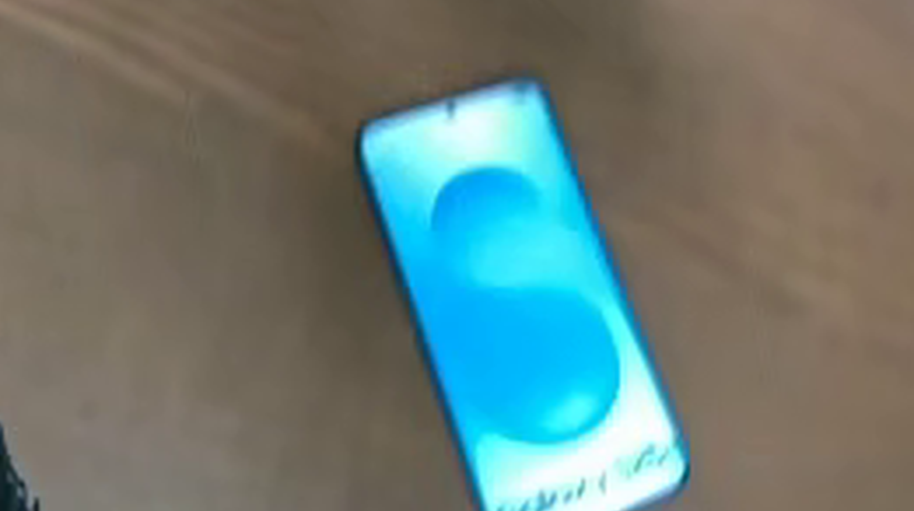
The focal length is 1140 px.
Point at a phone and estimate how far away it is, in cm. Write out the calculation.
Position in the image: (548, 383)
Edges: (426, 345), (617, 278)
Size in the image = √((617 - 426)² + (345 - 278)²) = 202 px
Actual size ≈ 7.3 cm
Distance = focal length · actual size / size in the image = 1140 · 7.3 / 202 = 41.2 cm
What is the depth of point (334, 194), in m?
0.407
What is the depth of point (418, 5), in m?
0.442
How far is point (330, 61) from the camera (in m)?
0.424
